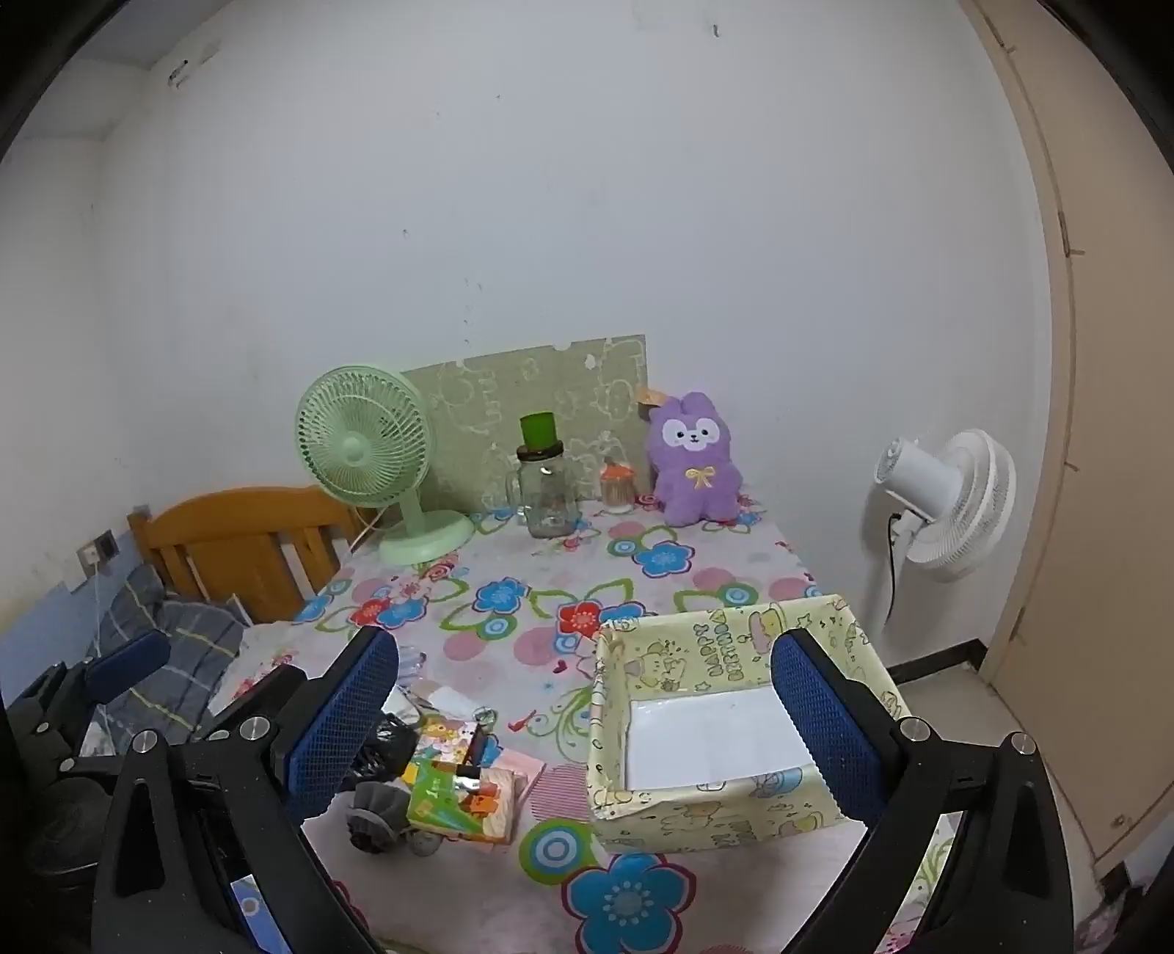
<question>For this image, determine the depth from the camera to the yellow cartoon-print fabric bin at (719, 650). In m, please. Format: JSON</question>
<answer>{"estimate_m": 0.331}</answer>
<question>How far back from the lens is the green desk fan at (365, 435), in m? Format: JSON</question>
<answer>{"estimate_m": 0.558}</answer>
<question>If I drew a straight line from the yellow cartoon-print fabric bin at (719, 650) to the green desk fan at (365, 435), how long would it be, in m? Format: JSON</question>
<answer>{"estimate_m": 0.506}</answer>
